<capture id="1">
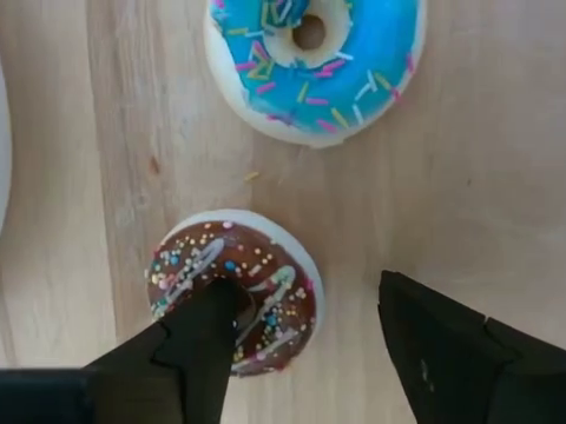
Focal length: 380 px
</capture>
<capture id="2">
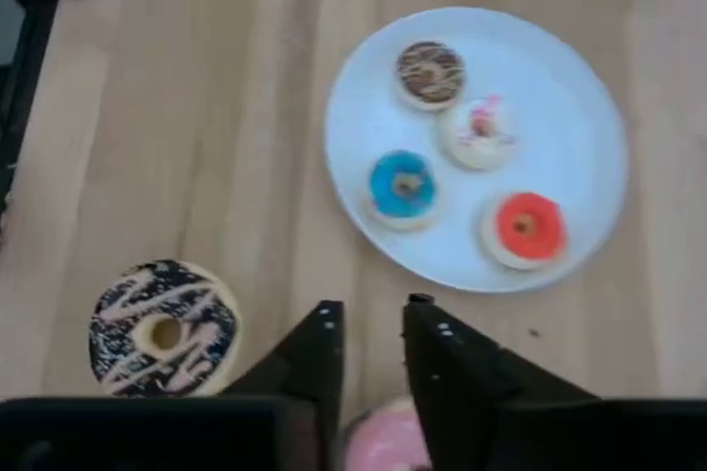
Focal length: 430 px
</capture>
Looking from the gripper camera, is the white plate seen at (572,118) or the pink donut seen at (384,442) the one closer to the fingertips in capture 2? the pink donut
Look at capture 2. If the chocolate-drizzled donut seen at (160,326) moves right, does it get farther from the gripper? no
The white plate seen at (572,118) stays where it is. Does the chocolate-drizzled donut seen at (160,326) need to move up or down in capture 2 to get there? up
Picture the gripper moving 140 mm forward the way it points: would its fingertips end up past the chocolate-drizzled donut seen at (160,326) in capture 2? yes
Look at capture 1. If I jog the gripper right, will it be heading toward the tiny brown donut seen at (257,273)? no
